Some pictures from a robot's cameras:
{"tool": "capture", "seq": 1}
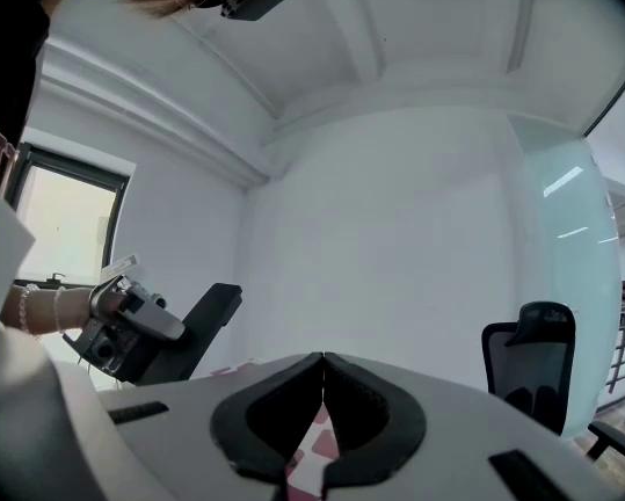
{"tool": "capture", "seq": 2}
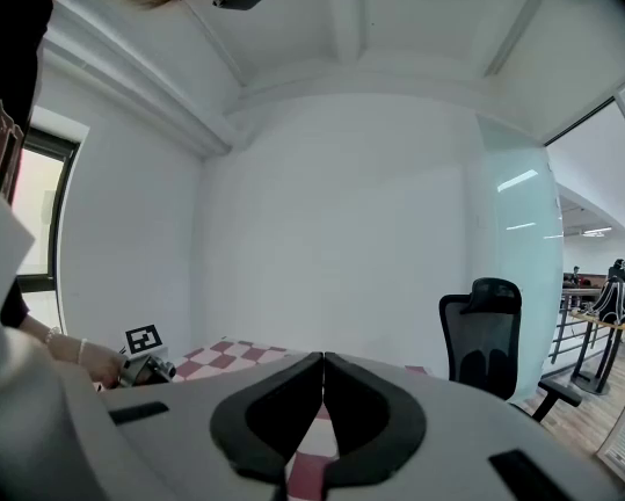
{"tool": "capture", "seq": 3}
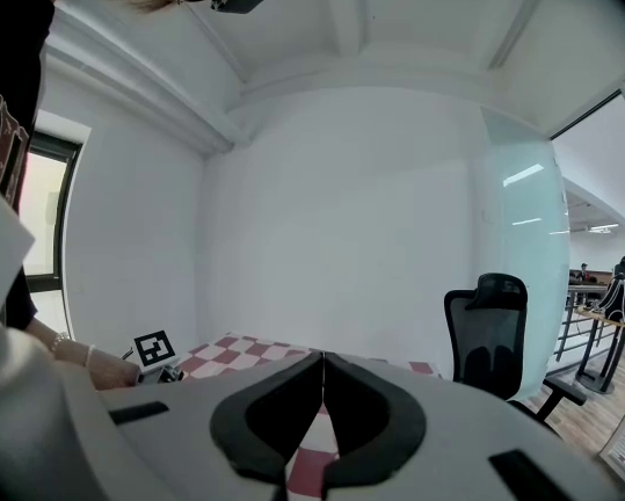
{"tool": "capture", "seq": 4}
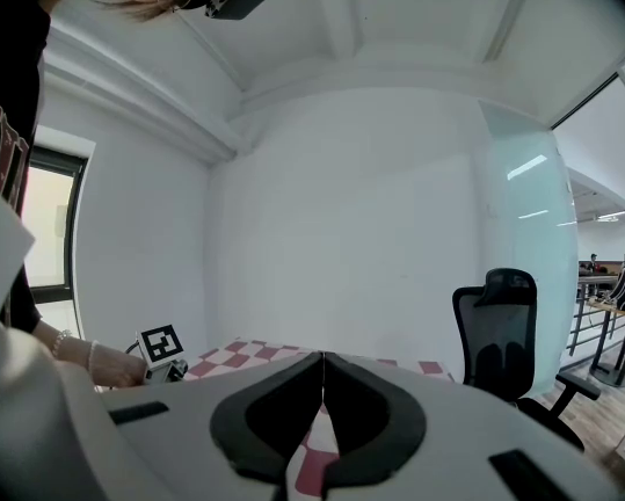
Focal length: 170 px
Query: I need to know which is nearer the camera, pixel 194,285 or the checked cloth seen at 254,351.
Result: the checked cloth seen at 254,351
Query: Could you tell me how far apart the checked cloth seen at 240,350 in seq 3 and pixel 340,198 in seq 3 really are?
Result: 3.3 ft
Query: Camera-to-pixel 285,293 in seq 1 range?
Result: 4.4 ft
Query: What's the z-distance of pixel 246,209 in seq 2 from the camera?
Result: 4.4 ft
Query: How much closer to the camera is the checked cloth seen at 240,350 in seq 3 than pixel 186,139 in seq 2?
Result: 2.3 ft
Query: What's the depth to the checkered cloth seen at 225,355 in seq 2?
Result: 1.6 ft
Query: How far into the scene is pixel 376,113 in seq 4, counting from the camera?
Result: 3.6 ft
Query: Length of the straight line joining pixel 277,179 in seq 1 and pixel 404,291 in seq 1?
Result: 4.7 ft
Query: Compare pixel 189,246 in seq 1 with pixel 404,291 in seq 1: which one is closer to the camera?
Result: pixel 404,291 in seq 1
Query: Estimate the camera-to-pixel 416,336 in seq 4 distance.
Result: 3.1 ft
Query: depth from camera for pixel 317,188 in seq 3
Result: 3.9 ft
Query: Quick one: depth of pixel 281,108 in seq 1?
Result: 6.5 ft
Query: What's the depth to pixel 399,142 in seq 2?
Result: 3.5 ft
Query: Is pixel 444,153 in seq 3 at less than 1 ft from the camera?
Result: no
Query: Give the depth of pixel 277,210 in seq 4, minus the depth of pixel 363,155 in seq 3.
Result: 0.6 ft
